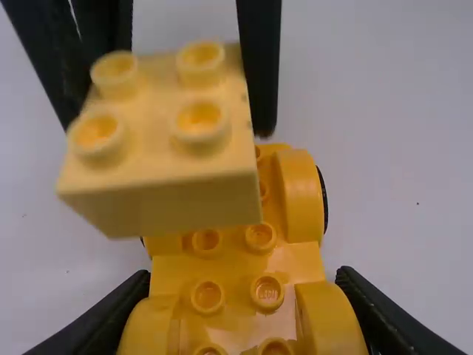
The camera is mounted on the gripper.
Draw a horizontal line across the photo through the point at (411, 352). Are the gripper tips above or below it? above
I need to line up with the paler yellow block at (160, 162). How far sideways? left 1.4 cm
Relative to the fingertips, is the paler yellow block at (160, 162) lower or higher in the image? higher
